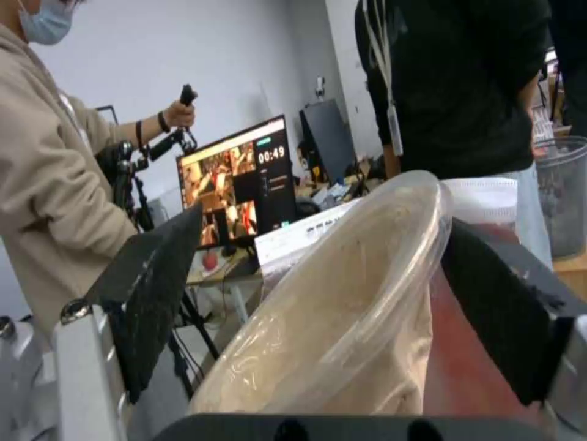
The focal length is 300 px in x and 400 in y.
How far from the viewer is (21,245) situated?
0.719m

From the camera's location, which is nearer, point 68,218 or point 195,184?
point 68,218

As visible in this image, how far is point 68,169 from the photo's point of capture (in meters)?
0.696

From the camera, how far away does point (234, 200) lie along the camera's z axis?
131.3 cm

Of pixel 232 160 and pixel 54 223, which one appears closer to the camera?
pixel 54 223

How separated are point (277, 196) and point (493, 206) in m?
1.007

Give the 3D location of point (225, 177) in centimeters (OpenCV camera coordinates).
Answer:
(-29.8, -14.4, 132.0)

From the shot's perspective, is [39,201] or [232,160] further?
[232,160]

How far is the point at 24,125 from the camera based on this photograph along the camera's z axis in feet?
2.046

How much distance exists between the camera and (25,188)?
64.7cm

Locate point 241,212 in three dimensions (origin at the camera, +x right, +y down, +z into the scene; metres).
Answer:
(-0.225, -0.028, 1.306)

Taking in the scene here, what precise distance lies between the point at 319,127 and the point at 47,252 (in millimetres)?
1407

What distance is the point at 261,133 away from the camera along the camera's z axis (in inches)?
48.09

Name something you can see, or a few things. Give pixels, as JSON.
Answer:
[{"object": "bowl", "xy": [342, 306]}]

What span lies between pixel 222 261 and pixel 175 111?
0.612m

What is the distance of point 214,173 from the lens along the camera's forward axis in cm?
134.2

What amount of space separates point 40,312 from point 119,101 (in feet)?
8.038

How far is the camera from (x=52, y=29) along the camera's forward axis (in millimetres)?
854
